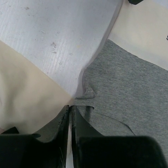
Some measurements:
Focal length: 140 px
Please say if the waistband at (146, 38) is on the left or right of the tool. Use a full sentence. Relative to my fingers, the waistband at (146, 38) is on my right.
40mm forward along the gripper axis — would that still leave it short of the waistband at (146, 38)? Yes.
